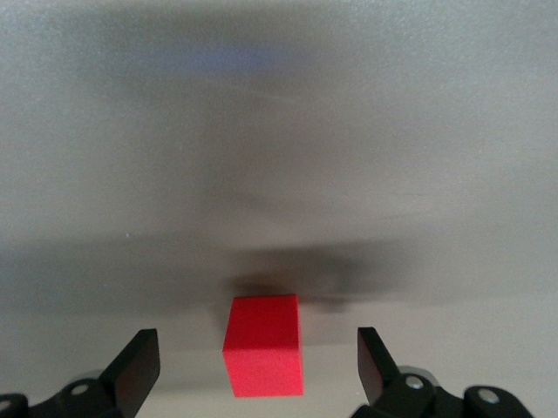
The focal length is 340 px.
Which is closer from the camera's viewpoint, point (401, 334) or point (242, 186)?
point (242, 186)

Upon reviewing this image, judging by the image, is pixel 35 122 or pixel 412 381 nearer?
pixel 412 381

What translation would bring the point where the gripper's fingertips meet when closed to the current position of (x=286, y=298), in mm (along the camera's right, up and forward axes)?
(14, 14, 12)

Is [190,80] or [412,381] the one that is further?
[190,80]

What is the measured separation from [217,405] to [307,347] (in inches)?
3.31

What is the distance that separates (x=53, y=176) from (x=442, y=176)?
168mm

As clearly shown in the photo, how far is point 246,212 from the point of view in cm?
15.3

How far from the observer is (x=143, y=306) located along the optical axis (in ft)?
0.603

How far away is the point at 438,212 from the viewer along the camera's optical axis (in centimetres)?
15.2

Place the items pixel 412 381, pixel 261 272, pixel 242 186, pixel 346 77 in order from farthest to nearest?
pixel 261 272
pixel 242 186
pixel 346 77
pixel 412 381

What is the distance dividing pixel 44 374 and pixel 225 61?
0.742 feet

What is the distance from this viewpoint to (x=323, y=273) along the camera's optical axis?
0.557ft

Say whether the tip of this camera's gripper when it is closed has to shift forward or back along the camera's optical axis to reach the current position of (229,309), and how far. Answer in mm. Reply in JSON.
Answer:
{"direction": "forward", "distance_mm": 20}

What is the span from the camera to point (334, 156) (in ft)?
0.458

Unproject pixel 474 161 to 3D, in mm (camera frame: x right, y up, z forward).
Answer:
(81, 20, 139)

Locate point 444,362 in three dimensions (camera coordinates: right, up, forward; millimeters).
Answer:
(99, -92, 202)

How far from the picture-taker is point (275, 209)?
0.501ft

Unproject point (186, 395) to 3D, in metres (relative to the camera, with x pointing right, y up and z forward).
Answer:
(-0.063, -0.124, 0.223)

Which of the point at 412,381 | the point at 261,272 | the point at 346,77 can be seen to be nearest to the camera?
the point at 412,381

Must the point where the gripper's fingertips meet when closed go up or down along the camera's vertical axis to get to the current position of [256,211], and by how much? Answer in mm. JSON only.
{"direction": "up", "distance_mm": 59}

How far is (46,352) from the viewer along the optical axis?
0.204 meters

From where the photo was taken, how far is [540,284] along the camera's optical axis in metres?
0.170

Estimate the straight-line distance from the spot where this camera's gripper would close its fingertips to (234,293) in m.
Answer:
0.025

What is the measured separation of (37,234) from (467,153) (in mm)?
199

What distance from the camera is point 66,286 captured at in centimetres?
17.7

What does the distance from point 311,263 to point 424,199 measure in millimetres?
60

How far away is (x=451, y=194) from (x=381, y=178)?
0.107ft
